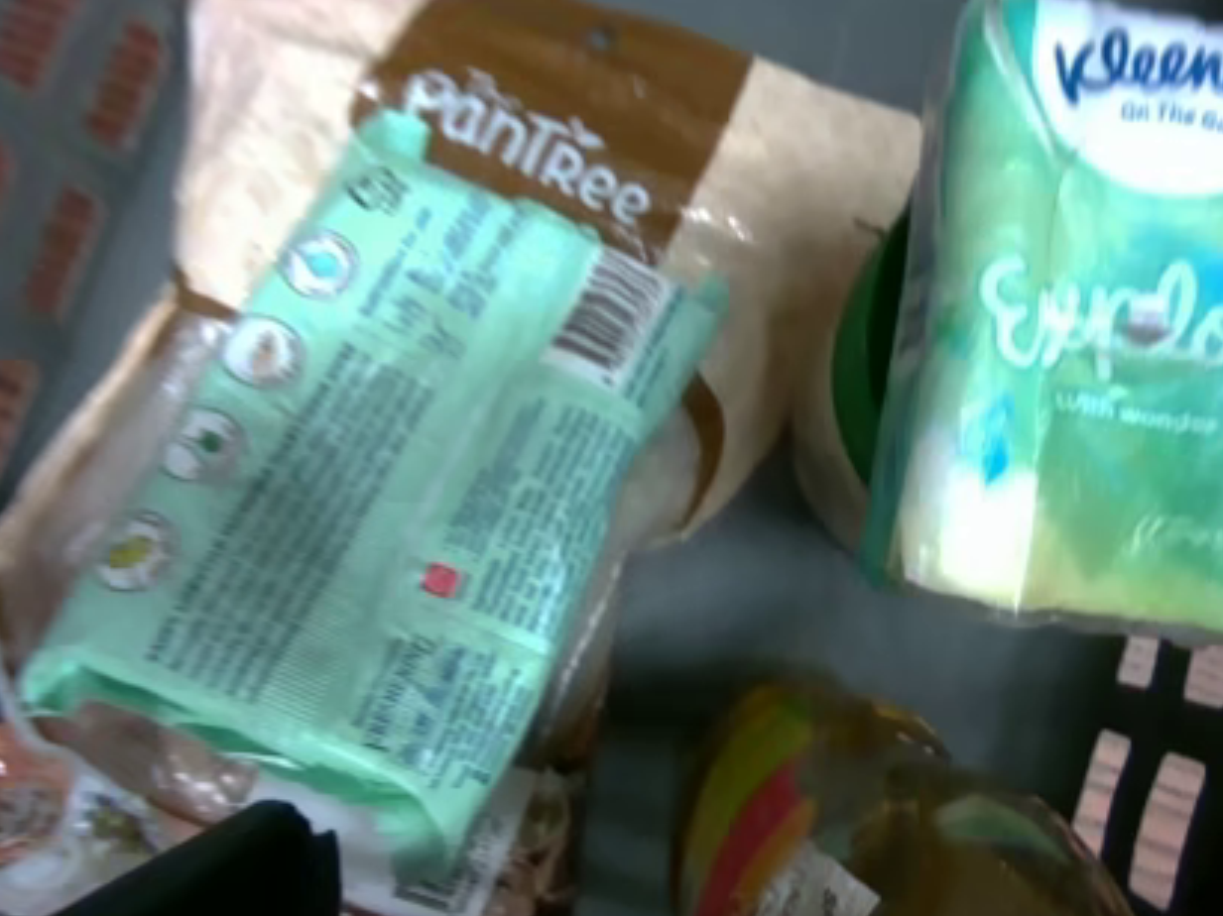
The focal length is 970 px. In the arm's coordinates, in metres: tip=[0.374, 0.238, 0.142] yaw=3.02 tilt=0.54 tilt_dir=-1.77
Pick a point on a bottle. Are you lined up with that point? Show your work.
Bottle: pixel (903, 911)
Going straight down, the gripper lands at: (702, 715)
Gap right in the image ≈ 0.018 m
Gap up in the image ≈ -0.004 m
Image right, in the arm's axes = (cos(yaw), sin(yaw)) = (cos(3.02), sin(3.02)) = (-0.993, 0.121)
Image up, in the arm's axes = (-sin(yaw), cos(yaw)) = (-0.121, -0.993)
Move = gap right · image right + gap up · image up = 0.018 · (-0.993, 0.121) + (-0.004) · (-0.121, -0.993) = (-0.017, 0.006) m
New position = tip + move = (0.374, 0.238) + (-0.017, 0.006) = (0.357, 0.244) m
Length of the move = √((-0.017)² + 0.006²) = 0.018 m
Lined up (within 0.02 m)? 0.018 < 0.02, so yes
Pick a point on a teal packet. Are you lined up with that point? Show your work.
Teal packet: pixel (316, 608)
Going straight down, the gripper lands at: (702, 715)
Gap right in the image ≈ -0.063 m
Gap up in the image ≈ 0.024 m
Image right, in the arm's axes = (cos(yaw), sin(yaw)) = (cos(3.02), sin(3.02)) = (-0.993, 0.121)
Image up, in the arm's axes = (-sin(yaw), cos(yaw)) = (-0.121, -0.993)
Move = gap right · image right + gap up · image up = -0.063 · (-0.993, 0.121) + 0.024 · (-0.121, -0.993) = (0.060, -0.031) m
New position = tip + move = (0.374, 0.238) + (0.060, -0.031) = (0.434, 0.207) m
Length of the move = √(0.060² + (-0.031)²) = 0.068 m
Lined up (within 0.02 m)? 0.068 ≥ 0.02, so no
